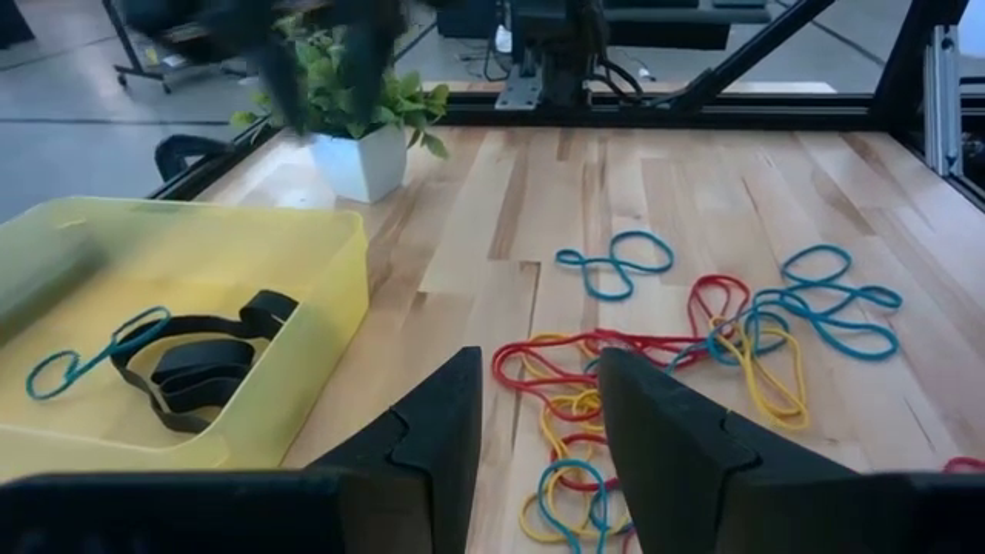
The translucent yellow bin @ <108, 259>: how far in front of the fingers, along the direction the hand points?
Approximately 27.5 centimeters
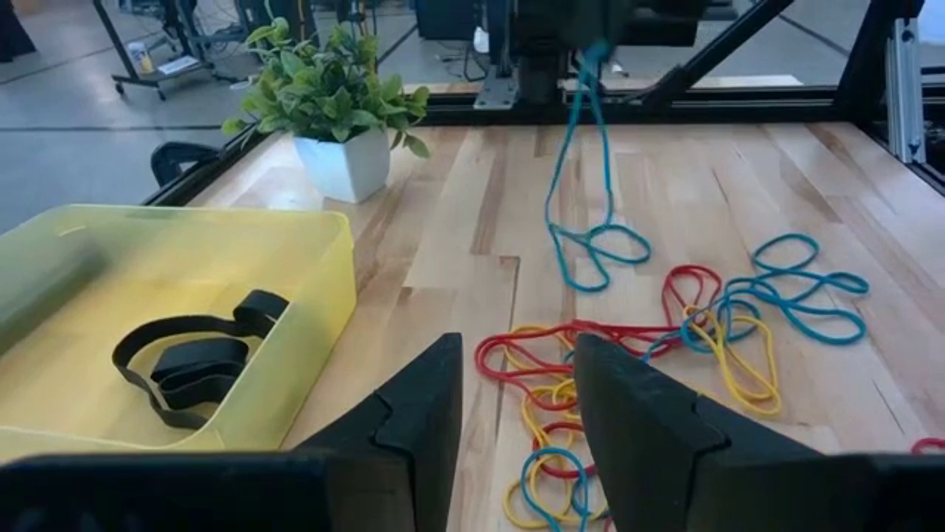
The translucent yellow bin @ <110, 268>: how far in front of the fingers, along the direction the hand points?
Approximately 27.4 centimeters
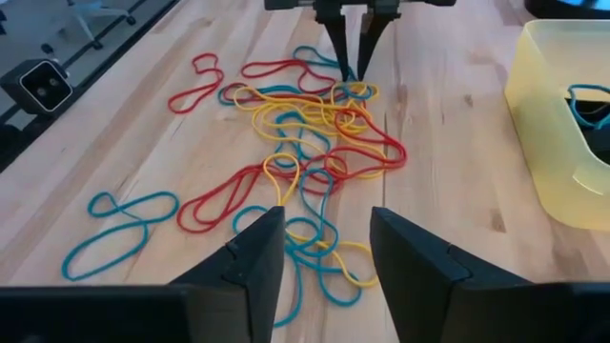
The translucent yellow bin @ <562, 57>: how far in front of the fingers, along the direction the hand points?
Approximately 22.2 centimeters
